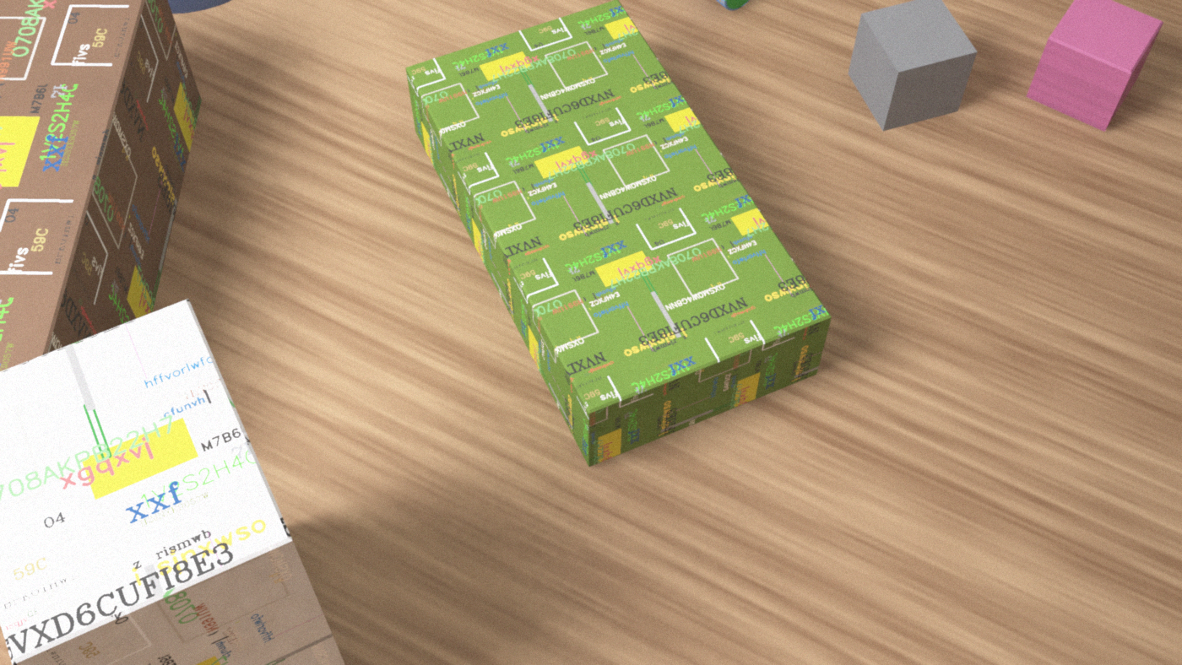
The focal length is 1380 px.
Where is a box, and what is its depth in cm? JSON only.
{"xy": [614, 230], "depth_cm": 48.2}
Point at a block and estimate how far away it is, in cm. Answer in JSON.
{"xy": [911, 62], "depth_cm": 53.3}
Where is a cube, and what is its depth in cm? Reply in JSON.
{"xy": [1093, 60], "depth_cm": 53.6}
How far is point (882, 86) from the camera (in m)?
0.547
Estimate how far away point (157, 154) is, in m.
0.511
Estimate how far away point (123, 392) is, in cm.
33.4
